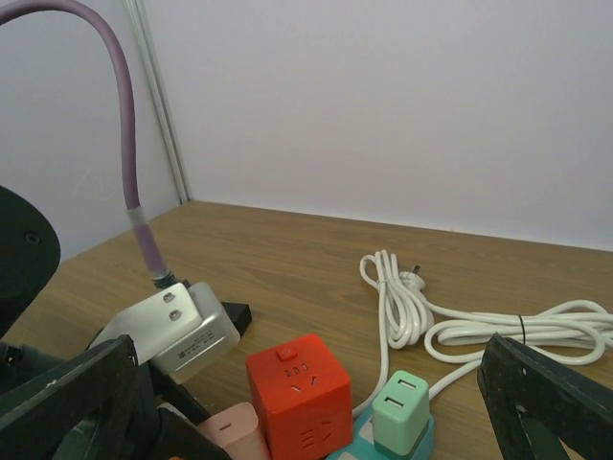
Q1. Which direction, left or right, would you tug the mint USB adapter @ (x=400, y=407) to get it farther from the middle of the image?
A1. right

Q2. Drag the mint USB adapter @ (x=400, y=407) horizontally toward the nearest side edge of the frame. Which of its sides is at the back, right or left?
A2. left

